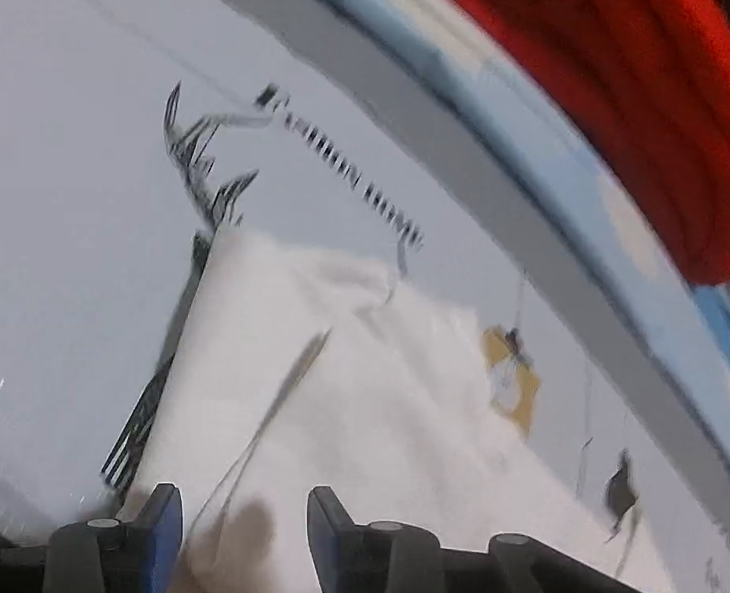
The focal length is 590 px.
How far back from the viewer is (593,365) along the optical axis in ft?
1.450

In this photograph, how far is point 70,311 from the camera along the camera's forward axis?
188 mm

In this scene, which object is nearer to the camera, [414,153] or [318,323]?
[318,323]

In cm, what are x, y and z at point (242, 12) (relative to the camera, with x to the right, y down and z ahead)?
(-6.9, -18.2, 33.3)

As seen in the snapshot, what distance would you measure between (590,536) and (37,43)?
43.3cm

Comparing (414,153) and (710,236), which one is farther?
(710,236)

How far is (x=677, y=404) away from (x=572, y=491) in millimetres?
289

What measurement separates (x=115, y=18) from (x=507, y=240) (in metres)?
0.299

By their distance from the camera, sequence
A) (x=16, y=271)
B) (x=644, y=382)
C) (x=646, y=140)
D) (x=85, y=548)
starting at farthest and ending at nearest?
(x=646, y=140) > (x=644, y=382) > (x=16, y=271) > (x=85, y=548)

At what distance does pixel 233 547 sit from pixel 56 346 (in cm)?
9.3

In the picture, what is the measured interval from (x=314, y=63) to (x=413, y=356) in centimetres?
20.9

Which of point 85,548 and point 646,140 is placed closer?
point 85,548

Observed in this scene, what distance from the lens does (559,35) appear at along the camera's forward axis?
1.838 ft

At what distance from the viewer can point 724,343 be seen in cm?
81.1

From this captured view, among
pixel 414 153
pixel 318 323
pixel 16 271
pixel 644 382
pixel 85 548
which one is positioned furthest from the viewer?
pixel 644 382

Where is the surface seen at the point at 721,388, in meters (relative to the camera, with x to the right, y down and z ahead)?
(0.471, 0.102, 0.649)

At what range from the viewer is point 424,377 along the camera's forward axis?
0.257 m

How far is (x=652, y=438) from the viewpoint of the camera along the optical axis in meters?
0.482

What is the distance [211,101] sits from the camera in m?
0.279

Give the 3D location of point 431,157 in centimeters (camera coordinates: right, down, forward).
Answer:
(4.8, -9.6, 39.7)

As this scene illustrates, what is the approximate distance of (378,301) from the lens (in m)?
0.248

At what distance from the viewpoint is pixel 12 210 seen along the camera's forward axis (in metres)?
0.186

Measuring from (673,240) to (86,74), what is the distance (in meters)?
0.691
